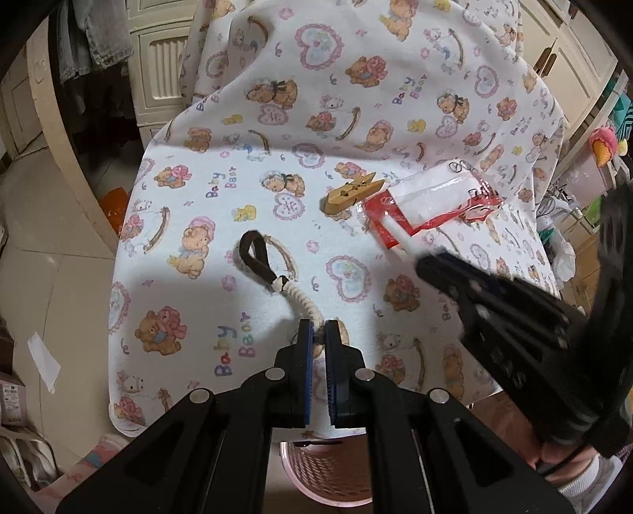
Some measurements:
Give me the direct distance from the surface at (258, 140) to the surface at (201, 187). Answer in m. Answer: 0.073 meters
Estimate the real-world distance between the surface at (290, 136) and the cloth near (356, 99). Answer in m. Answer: 0.068 meters
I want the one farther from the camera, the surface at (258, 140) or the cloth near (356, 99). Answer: the surface at (258, 140)
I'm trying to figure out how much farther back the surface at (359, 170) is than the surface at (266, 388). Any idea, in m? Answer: 0.161 meters
